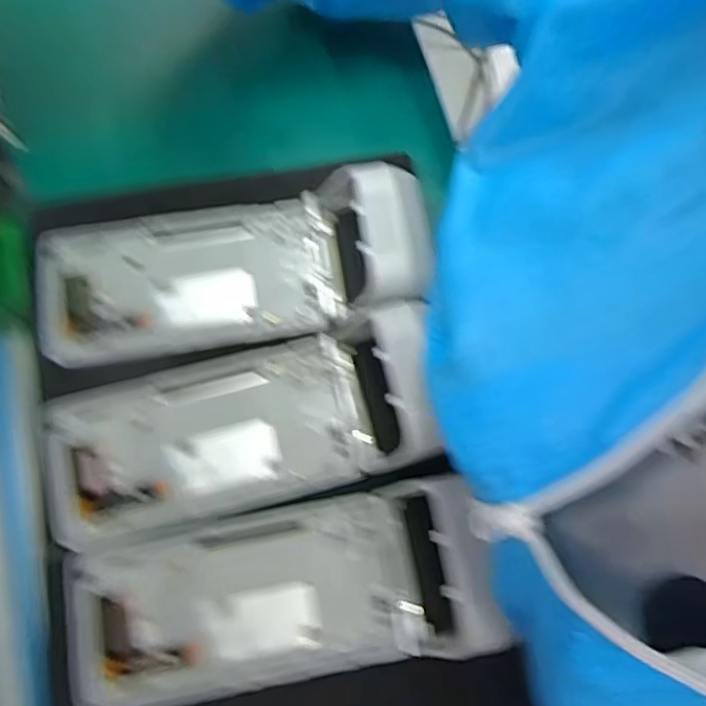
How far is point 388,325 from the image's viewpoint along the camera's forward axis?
33.0 centimetres

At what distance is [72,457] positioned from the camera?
346 millimetres

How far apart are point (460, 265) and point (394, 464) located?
11.6cm

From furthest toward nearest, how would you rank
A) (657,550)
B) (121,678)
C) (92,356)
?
(92,356)
(121,678)
(657,550)

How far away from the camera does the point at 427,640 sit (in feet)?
1.045

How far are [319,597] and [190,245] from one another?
220 millimetres

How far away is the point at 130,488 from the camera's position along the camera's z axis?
0.341 metres

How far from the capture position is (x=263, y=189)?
39.1 cm

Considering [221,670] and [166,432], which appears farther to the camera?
[166,432]

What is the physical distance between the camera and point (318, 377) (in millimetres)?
361

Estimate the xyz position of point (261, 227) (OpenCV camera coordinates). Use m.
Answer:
(-0.057, -0.078, 0.386)

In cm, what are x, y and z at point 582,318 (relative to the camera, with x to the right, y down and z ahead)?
(7.7, -1.1, 20.9)

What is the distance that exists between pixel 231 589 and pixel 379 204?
221 millimetres

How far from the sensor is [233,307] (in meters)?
0.374

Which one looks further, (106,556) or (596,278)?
(106,556)

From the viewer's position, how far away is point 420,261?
34.0 centimetres

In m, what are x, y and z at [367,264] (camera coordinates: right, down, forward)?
(0.008, -0.048, 0.339)

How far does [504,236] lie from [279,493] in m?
0.183

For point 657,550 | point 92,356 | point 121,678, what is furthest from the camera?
point 92,356

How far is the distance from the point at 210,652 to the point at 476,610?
13.8cm

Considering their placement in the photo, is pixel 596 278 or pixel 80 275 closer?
pixel 596 278

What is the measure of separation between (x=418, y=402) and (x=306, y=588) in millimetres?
115

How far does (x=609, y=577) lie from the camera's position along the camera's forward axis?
212 mm
